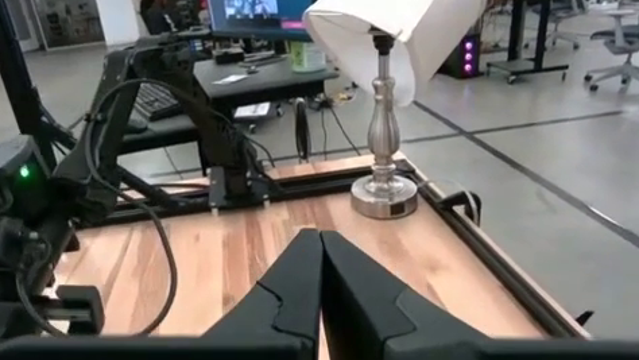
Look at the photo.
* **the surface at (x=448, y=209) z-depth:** 83 centimeters
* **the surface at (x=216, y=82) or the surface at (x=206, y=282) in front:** The surface at (x=206, y=282)
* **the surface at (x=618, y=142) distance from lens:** 345 centimeters
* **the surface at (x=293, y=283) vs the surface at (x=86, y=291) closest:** The surface at (x=293, y=283)
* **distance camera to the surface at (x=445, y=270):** 69 centimeters
